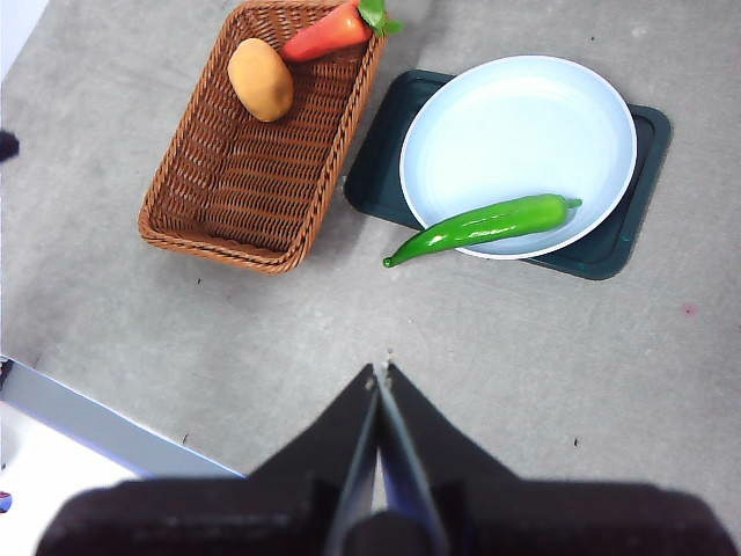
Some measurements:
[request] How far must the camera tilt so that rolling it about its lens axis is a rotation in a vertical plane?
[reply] 65 deg
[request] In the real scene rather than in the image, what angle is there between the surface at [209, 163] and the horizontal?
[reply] 81 deg
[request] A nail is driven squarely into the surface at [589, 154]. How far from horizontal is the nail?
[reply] 74 deg
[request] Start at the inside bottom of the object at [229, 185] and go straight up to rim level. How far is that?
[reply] 0.061 metres
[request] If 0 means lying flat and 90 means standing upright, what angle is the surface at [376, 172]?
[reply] 2 deg
